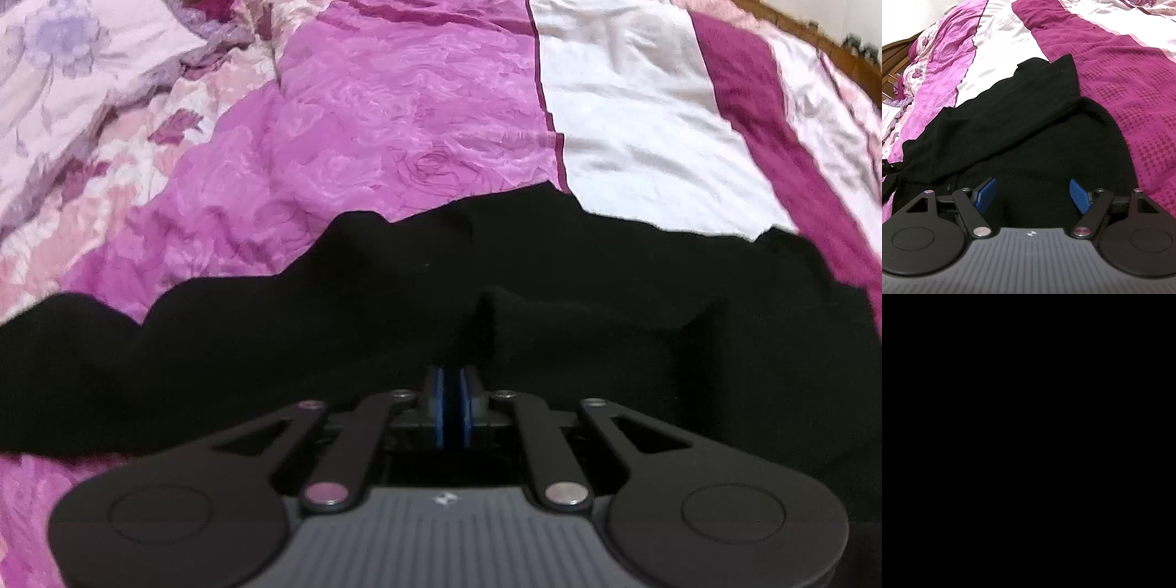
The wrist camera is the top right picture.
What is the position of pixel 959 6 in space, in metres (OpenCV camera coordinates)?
(-0.466, -0.914, 0.750)

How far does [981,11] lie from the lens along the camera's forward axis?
29.33 inches

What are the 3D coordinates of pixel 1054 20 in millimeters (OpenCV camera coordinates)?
(88, -437, 462)

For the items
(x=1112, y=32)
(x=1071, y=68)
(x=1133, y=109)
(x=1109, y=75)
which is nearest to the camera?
(x=1133, y=109)

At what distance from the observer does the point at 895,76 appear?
3.292ft

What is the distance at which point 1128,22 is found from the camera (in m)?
0.302

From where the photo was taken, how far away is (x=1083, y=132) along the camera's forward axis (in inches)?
7.27

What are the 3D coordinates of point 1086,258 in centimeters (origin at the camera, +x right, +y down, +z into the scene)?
(1.8, 3.5, 4.3)

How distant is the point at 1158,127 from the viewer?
137 mm

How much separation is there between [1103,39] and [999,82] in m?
0.261

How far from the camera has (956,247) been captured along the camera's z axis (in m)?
0.046

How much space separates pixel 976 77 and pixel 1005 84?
0.635 ft

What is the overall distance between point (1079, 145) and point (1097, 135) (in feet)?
0.074

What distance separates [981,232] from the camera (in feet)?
0.187

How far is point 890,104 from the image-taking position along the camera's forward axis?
859mm

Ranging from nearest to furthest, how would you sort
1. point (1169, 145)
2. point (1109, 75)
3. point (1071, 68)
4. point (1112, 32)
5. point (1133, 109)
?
point (1169, 145), point (1133, 109), point (1109, 75), point (1071, 68), point (1112, 32)

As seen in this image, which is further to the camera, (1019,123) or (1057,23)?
(1057,23)

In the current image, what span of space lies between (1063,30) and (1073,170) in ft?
1.423

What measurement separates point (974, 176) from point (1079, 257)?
195 mm

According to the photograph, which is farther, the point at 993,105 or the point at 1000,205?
the point at 993,105

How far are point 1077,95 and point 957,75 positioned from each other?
2.063 ft

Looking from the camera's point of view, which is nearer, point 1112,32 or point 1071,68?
point 1071,68

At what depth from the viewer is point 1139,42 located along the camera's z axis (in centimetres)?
22.5
